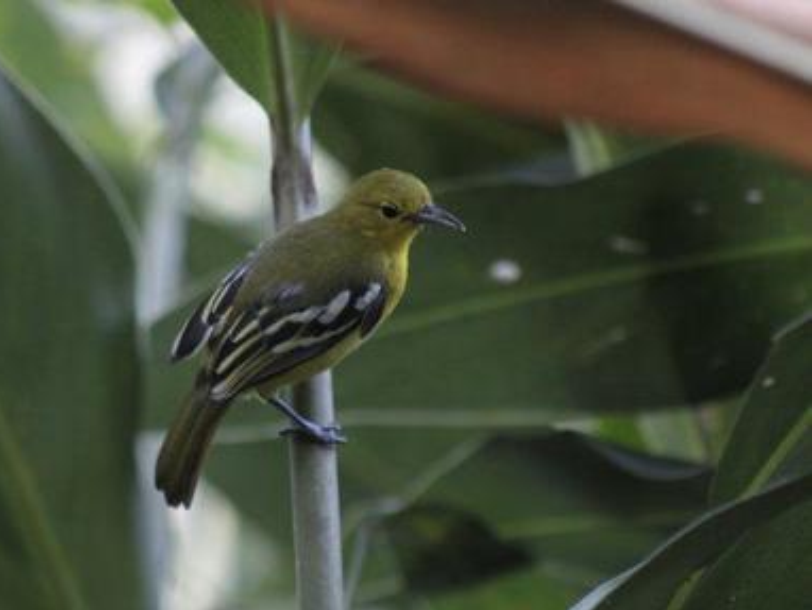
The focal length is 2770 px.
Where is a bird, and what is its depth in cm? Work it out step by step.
Pixel: (296, 313)
Edge pixels: (156, 483), (419, 181)
Size in pixels = sqrt((419 - 156)^2 + (483 - 181)^2) = 400 px
True size: about 11.8 cm
Depth = focal length * true size / size in pixels = 2770 * 11.8 / 400 = 81.7 cm
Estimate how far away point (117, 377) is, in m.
0.894
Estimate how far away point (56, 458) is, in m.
0.894
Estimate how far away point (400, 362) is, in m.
0.945
